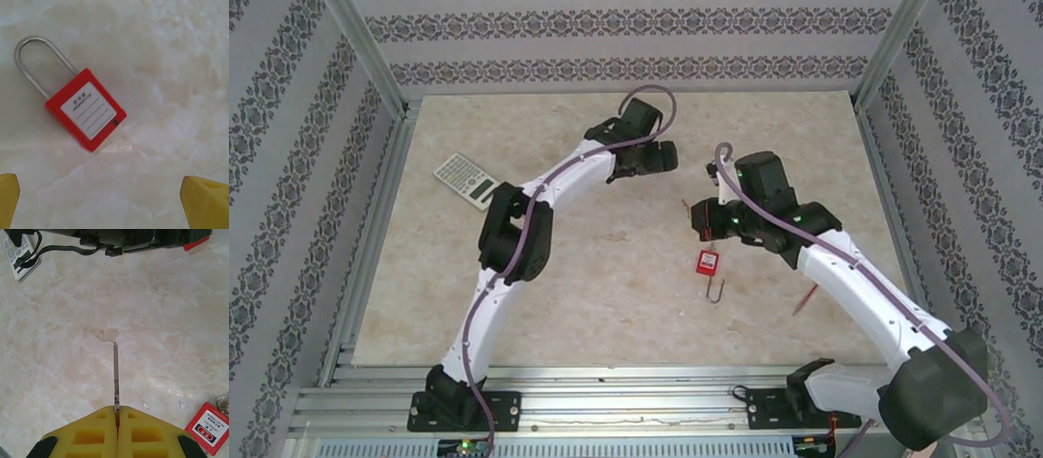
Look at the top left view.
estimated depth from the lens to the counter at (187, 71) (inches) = 7.5
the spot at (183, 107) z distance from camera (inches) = 7.3
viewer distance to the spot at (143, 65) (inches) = 6.7
